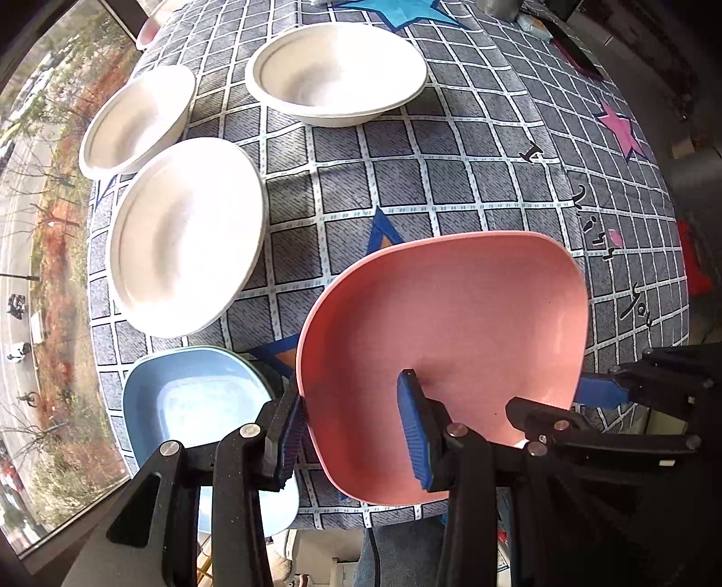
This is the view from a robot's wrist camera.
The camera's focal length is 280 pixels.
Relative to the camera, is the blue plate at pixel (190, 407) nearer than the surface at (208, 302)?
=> No.
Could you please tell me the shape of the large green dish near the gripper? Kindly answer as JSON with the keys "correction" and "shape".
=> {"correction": "the large dish near the gripper is pink, not green", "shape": "rounded rectangle"}
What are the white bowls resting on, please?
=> A table covered with a cloth
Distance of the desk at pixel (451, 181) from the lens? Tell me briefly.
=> Depth: 24.9 centimeters.
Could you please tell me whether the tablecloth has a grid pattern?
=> Yes, the tablecloth has a grid pattern of pale lines.
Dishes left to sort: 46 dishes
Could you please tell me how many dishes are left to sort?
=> There are 46 dishes left to sort.
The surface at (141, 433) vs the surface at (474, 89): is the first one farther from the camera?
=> No.
